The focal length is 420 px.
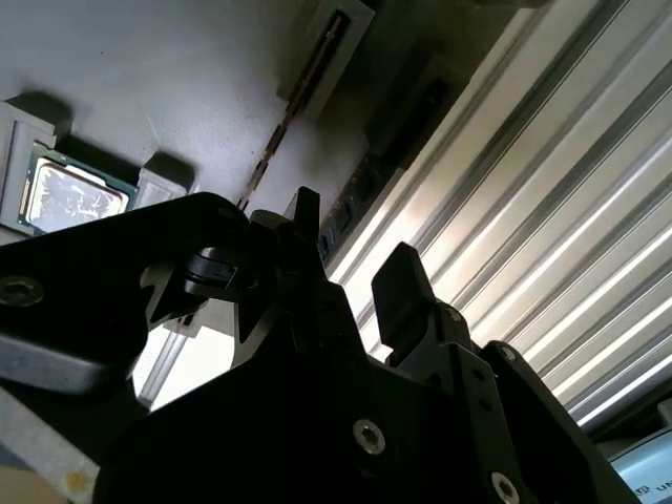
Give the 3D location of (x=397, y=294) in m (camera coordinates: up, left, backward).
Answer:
(-0.014, -0.021, -0.137)

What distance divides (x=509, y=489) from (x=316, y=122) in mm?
130

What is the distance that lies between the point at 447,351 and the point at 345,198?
0.085 meters

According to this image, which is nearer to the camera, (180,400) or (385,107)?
(180,400)

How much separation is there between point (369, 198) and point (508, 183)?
70 millimetres

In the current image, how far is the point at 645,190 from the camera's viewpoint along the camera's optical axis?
0.183m

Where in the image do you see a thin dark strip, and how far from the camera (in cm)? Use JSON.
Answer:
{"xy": [289, 110], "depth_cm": 14.9}

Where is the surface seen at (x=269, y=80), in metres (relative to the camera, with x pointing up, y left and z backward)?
(0.060, 0.023, -0.147)

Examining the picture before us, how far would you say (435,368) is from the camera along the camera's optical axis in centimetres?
9.8

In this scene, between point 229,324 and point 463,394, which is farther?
point 229,324

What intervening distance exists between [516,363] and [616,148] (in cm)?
12.0

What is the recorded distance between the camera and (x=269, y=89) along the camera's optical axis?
0.148m

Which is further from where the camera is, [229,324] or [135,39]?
[229,324]

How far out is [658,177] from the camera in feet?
0.591

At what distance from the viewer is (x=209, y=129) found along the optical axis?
0.155m

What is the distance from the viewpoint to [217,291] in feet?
0.334

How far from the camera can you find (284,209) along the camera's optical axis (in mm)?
173

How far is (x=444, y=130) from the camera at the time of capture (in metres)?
0.165
